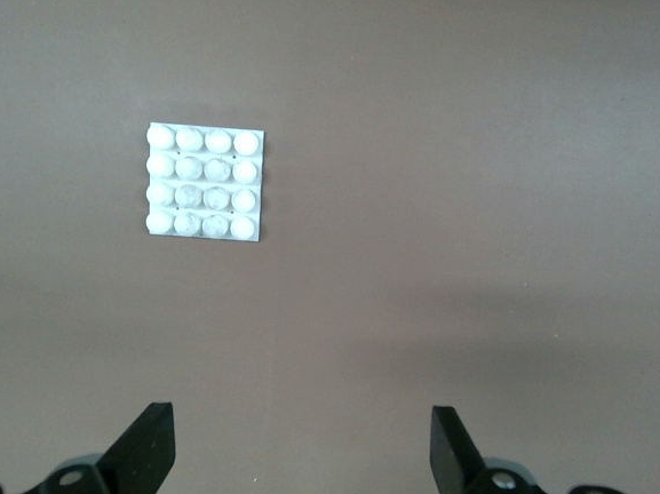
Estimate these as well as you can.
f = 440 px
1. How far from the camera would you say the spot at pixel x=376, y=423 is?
approx. 0.566 m
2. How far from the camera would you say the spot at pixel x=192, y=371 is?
approx. 0.554 m
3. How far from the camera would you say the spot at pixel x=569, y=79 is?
approx. 0.502 m
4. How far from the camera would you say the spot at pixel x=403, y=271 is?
approx. 0.535 m
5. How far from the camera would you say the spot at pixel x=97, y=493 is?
approx. 0.101 m
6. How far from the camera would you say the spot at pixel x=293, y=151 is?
approx. 0.514 m
